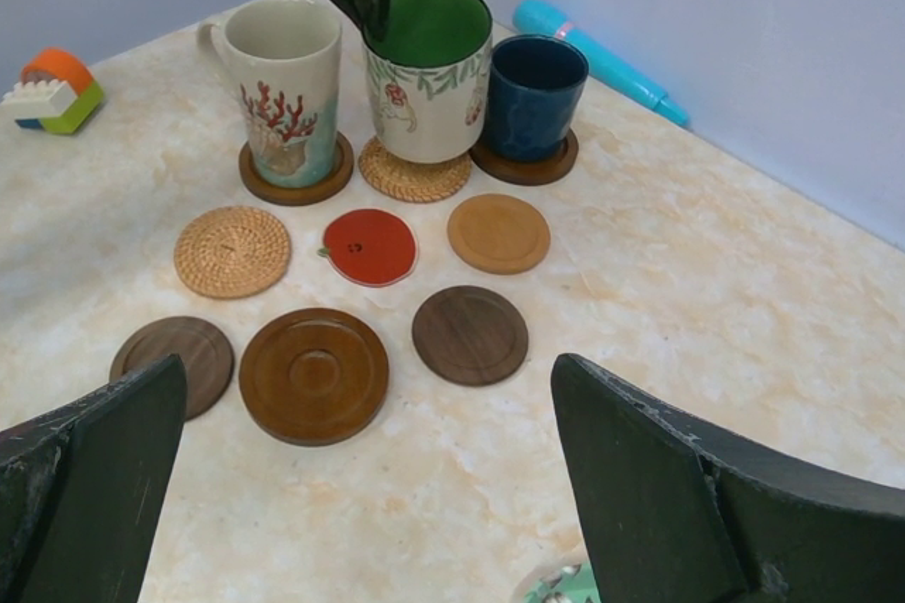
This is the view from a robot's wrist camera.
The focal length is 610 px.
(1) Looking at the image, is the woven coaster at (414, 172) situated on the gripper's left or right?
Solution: Right.
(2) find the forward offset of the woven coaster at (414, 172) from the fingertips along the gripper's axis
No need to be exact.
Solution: 37 centimeters.
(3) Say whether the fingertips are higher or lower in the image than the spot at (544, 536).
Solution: Higher.
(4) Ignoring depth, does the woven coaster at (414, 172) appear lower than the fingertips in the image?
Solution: No.
